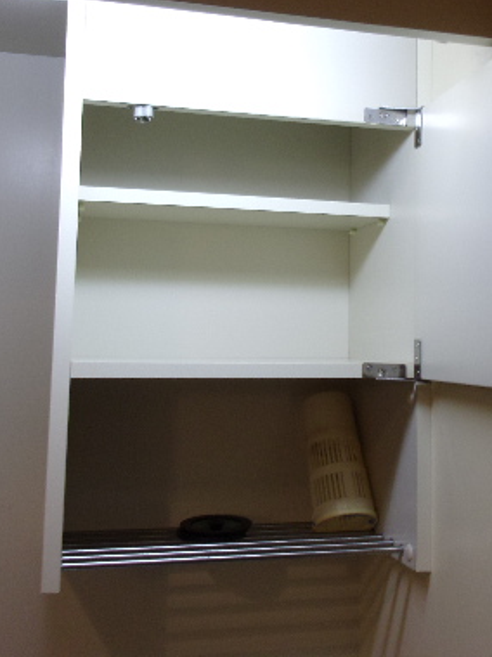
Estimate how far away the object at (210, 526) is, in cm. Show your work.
Edges: (177, 528), (251, 527)
Physical span ~ 9.0 cm
Span in the image = sqrt((251 - 177)**2 + (528 - 527)**2) = 74 px
Focal length ~ 900 px
Depth = focal length * physical span / span in the image = 900 * 9.0 / 74 = 109.5 cm
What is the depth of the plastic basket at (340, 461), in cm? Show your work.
Edges: (333, 390), (346, 532)
Physical span ~ 18.1 cm
Span in the image = sqrt((346 - 333)**2 + (532 - 390)**2) = 143 px
Depth = focal length * physical span / span in the image = 900 * 18.1 / 143 = 113.9 cm
